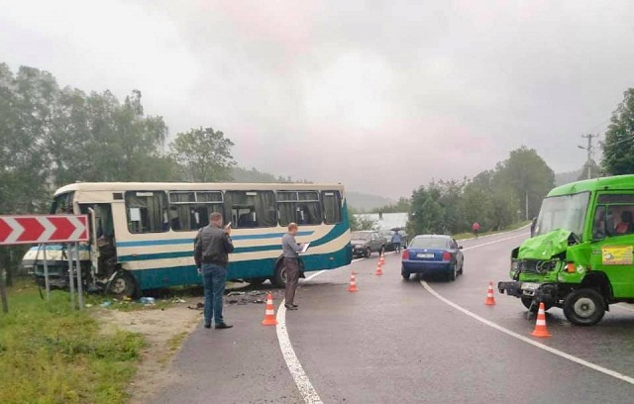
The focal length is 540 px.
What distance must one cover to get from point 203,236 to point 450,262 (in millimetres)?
11242

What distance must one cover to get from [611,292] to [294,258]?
6.30 meters

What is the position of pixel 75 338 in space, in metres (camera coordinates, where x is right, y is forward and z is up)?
(-3.48, 7.84, -1.97)

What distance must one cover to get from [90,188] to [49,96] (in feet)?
113

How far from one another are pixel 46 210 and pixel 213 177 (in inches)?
1105

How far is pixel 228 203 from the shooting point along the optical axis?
15.8 m

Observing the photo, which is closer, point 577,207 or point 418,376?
point 418,376

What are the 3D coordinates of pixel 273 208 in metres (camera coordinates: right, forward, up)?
(-1.32, 16.69, -0.20)

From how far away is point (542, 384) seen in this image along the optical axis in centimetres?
622

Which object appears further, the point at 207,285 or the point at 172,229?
the point at 172,229

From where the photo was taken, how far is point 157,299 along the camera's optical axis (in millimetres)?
14312

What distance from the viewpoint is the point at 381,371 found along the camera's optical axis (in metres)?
6.78

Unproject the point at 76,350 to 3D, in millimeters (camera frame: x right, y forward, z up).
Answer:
(-3246, 7340, -2001)

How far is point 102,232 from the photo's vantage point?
13719 mm

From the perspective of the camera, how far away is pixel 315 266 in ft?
57.4

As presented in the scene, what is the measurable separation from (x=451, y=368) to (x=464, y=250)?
1240 inches

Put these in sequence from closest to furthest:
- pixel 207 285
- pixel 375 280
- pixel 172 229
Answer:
pixel 207 285 < pixel 172 229 < pixel 375 280

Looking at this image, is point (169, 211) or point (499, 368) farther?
point (169, 211)

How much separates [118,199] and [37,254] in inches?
101

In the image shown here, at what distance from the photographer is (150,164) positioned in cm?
4753

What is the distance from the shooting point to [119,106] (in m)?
47.6

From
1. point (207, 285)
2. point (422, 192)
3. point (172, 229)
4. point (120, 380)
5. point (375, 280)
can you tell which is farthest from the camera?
point (422, 192)

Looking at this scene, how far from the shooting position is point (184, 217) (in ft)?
48.9
